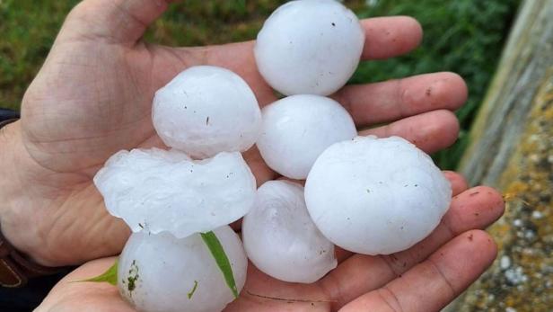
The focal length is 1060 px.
What is the true length of the small twig at pixel (288,299), not its size in pixels? (in cm) 3.7 centimetres
Check the length of the flat ice chunk at pixel (175,190). (in cm) 6.2 centimetres
